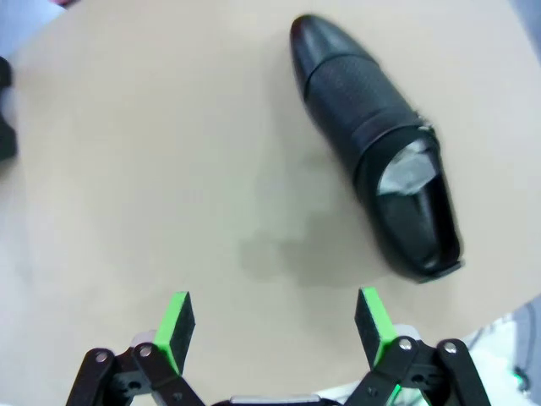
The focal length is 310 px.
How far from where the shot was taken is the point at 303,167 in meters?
0.30

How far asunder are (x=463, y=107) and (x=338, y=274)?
23.2 centimetres

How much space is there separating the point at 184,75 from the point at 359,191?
8.67 inches

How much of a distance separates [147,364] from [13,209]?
1.346ft

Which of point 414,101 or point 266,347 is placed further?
point 266,347

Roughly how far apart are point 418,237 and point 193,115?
24.4cm

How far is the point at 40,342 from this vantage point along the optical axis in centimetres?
33.4

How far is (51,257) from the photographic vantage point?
1.065 feet

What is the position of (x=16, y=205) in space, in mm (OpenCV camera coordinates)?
(-359, -6, 326)

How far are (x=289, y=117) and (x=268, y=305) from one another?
7.58 inches

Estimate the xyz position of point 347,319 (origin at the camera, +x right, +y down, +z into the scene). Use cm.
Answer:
(8.1, 11.6, 30.4)

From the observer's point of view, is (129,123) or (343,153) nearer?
(343,153)

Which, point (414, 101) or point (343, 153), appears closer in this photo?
point (343, 153)

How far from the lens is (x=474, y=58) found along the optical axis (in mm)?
276

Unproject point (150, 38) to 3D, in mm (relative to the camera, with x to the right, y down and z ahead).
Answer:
(-140, -200, 302)

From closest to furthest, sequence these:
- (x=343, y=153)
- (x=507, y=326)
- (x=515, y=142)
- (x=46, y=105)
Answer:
1. (x=343, y=153)
2. (x=515, y=142)
3. (x=46, y=105)
4. (x=507, y=326)

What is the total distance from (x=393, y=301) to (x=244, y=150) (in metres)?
0.22

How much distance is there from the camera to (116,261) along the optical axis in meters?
0.32

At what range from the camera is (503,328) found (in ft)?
1.35

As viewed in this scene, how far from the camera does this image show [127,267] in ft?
1.04

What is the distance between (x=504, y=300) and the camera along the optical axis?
29.0cm

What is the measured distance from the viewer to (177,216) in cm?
31.0

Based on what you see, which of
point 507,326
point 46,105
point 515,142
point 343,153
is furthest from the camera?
point 507,326
